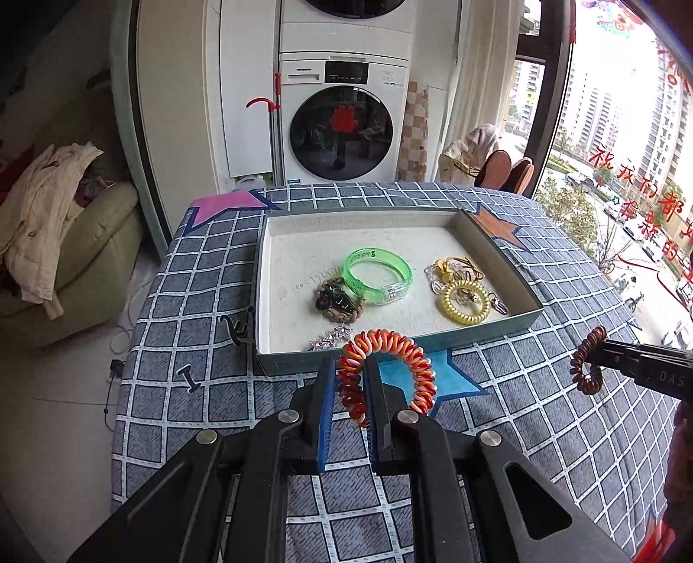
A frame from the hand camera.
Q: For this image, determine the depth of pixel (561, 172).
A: about 3364 mm
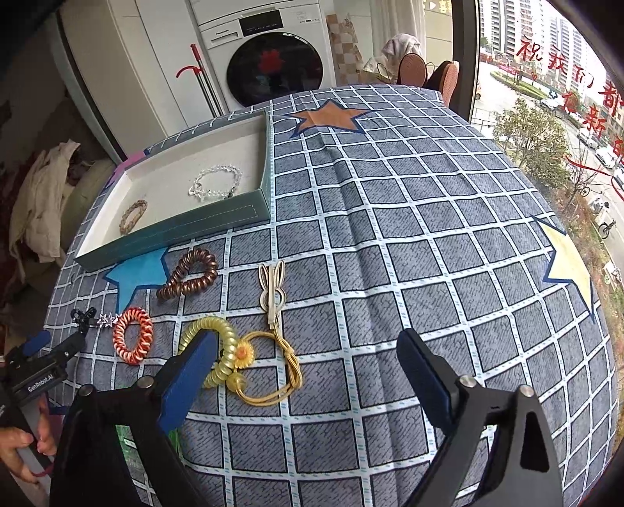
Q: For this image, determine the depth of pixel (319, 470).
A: about 104 mm
